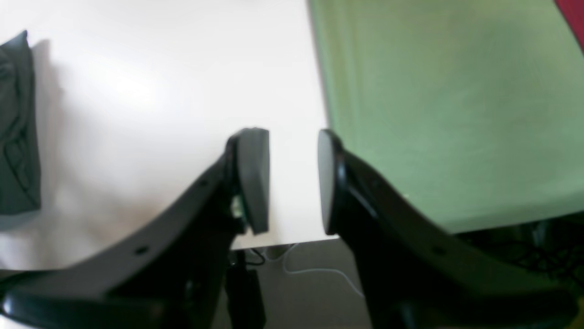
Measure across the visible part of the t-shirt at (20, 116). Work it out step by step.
Physical span ≈ 20.7 cm
Endpoints: (20, 33), (20, 224)
Span in the image = 224 − 33 = 191 px
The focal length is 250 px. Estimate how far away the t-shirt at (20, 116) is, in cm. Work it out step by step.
Distance = focal length × physical span ÷ span in the image = 250 × 20.7 ÷ 191 = 27.1 cm
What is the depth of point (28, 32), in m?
0.271
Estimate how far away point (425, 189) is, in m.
0.194
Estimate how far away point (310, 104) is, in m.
0.213
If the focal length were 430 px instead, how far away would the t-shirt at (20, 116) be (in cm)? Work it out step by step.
Distance = focal length × physical span ÷ span in the image = 430 × 20.7 ÷ 191 = 46.6 cm
